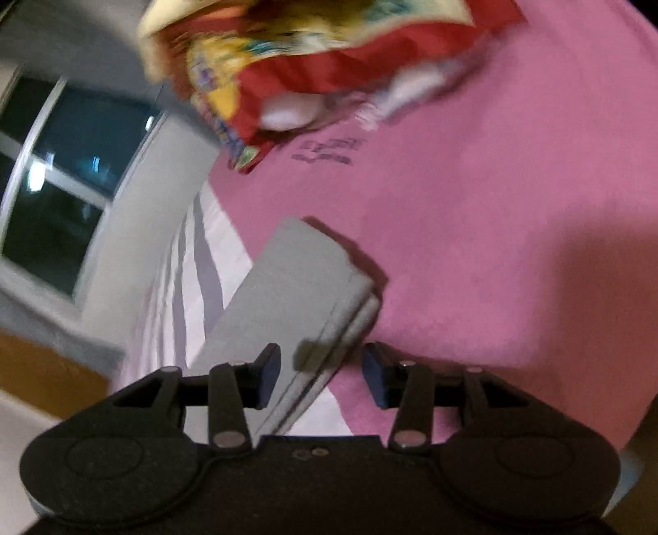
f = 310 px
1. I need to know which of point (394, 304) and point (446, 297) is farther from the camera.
Point (394, 304) is deeper.
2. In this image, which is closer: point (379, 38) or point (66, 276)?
Point (379, 38) is closest.
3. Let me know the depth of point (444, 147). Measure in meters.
0.184 metres.
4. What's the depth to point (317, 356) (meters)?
It's roughly 0.177 metres from the lens.
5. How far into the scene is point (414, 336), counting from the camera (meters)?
It's 0.145 metres away.
